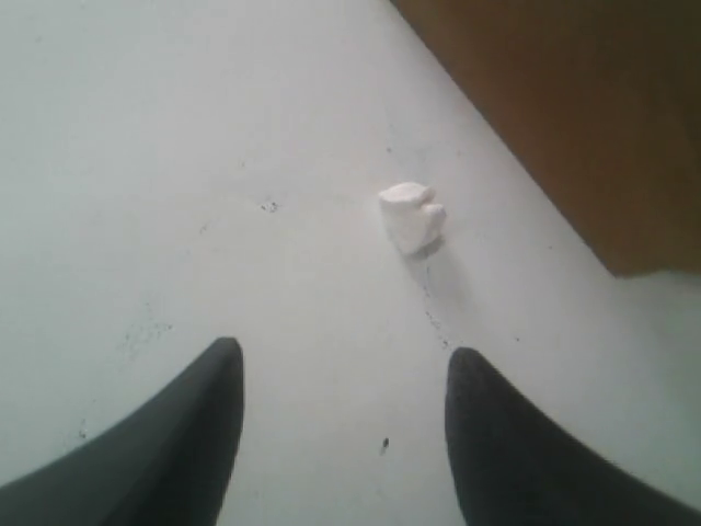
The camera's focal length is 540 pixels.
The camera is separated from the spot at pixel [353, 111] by 23.6 cm.
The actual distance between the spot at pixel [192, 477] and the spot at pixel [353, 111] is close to 18.0 cm.
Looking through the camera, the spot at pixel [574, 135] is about 23.1 cm away.
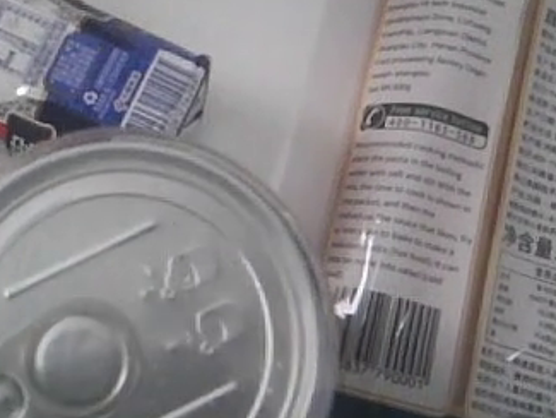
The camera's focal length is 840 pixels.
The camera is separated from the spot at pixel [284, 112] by 28.7 cm.
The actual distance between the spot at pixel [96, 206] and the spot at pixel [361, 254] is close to 11.9 cm.
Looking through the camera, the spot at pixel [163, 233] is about 15.1 cm away.
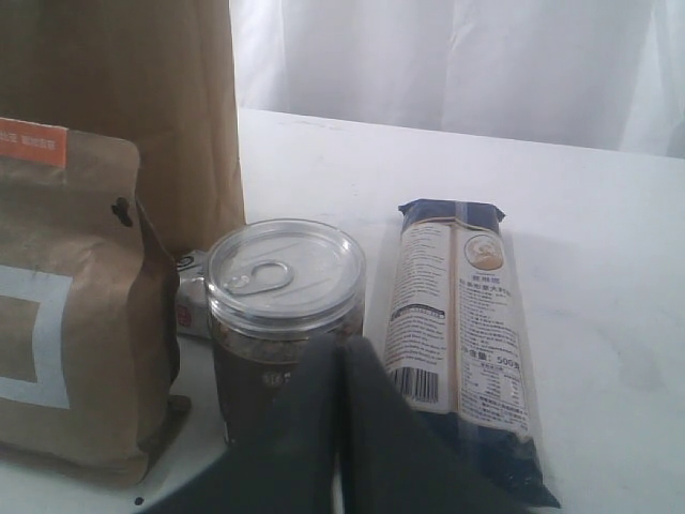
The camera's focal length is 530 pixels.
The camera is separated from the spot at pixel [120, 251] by 24.9 cm.
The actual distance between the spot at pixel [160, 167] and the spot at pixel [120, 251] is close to 12.5 cm.
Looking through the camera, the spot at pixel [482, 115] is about 78.4 cm away.
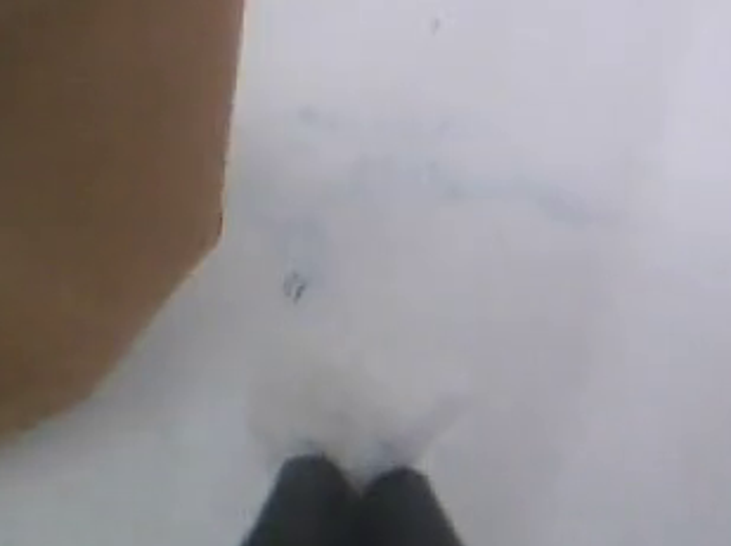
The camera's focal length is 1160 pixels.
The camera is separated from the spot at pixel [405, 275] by 30.0 cm.
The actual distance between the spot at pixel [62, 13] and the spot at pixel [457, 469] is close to 15.1 cm.
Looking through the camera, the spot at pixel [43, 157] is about 18.8 cm away.
